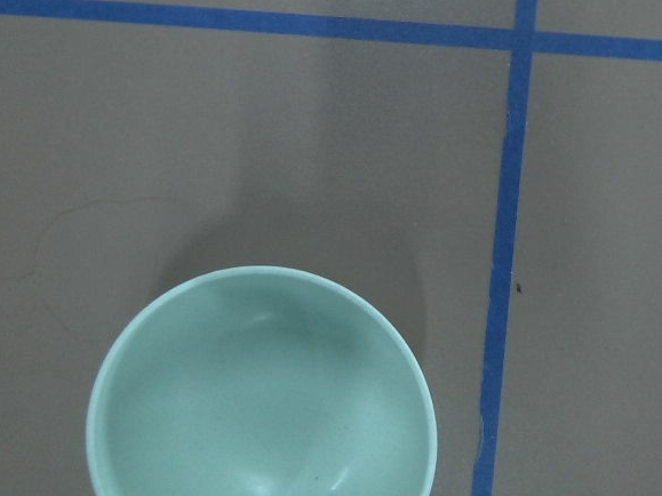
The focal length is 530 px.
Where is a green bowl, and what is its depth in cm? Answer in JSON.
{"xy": [261, 386], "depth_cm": 25.2}
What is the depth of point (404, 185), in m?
0.255
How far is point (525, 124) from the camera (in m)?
0.253
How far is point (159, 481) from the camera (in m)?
0.226
